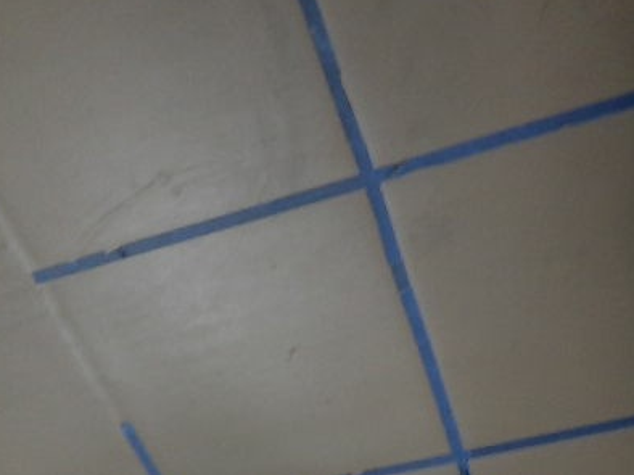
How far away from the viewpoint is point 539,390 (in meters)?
0.53

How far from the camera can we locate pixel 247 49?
444mm

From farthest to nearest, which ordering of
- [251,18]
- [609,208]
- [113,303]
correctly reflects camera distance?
1. [113,303]
2. [609,208]
3. [251,18]

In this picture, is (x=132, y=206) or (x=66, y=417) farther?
(x=66, y=417)

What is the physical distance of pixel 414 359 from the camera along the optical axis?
531 millimetres

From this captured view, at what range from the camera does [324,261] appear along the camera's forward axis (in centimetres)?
50.2

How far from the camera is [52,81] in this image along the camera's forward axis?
18.32 inches

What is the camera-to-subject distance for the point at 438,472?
22.65 inches

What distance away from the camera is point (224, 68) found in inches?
17.76

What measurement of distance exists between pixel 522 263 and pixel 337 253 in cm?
12.3

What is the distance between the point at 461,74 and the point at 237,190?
6.20 inches

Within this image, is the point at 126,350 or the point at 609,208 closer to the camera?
the point at 609,208

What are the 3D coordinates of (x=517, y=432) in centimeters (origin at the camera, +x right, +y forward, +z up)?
(15.2, 55.0, -14.8)

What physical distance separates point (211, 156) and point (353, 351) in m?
0.17

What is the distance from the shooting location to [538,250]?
482 millimetres

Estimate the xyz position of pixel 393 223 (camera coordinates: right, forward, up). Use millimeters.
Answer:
(50, 484, 9)

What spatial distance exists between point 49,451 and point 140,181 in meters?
0.26

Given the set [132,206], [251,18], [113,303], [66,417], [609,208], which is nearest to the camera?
[251,18]

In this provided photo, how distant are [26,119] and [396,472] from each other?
0.37 metres

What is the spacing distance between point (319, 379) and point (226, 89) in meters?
0.22

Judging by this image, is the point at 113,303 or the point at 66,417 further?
the point at 66,417

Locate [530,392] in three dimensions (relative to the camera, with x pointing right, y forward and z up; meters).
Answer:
(0.156, 0.533, -0.113)

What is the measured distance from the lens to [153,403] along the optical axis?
57.1 centimetres
